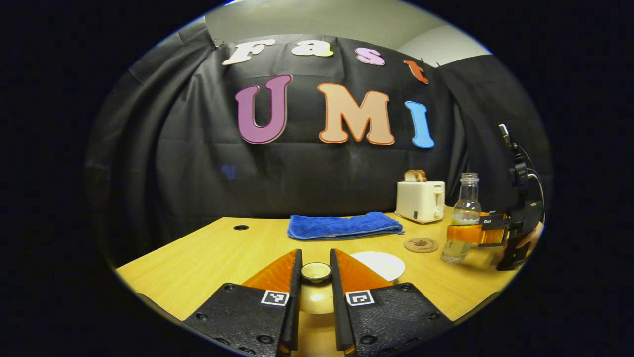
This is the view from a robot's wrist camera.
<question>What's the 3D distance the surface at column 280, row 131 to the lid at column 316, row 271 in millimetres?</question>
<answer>540</answer>
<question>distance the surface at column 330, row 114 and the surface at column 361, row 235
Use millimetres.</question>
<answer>530</answer>
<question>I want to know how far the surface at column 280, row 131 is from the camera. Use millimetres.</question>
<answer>548</answer>
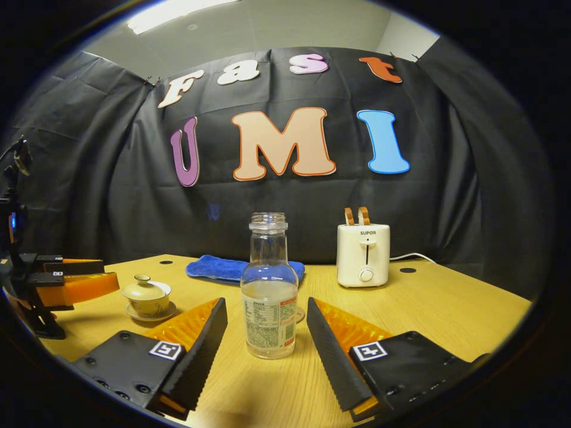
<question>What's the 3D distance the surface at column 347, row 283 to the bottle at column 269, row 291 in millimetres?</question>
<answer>326</answer>
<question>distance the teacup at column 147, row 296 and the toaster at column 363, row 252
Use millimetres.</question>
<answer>439</answer>
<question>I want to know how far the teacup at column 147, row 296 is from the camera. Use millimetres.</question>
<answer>214</answer>
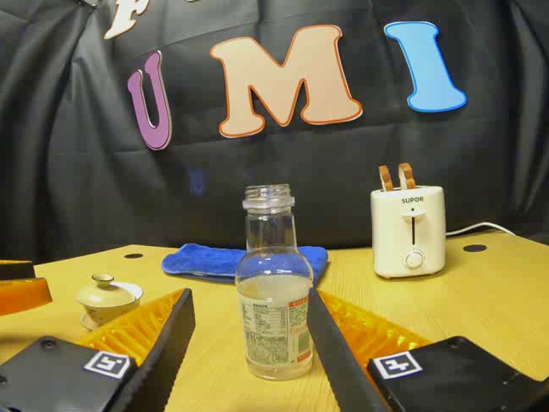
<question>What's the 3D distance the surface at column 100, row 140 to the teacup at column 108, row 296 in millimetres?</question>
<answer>893</answer>
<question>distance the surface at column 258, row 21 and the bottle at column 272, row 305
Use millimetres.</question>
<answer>840</answer>
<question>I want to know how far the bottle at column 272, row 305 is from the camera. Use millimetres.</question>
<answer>181</answer>
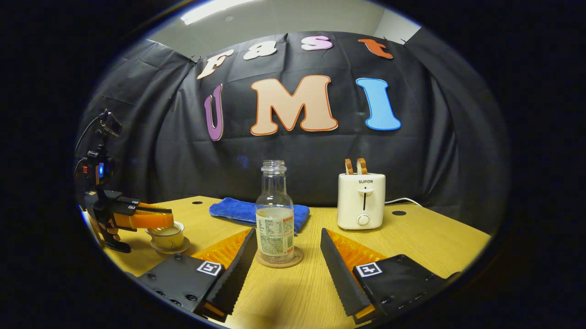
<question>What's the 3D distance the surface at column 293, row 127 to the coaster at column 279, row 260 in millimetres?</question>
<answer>546</answer>
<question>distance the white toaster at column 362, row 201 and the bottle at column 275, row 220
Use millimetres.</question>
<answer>234</answer>
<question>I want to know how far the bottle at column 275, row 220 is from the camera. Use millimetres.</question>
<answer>204</answer>
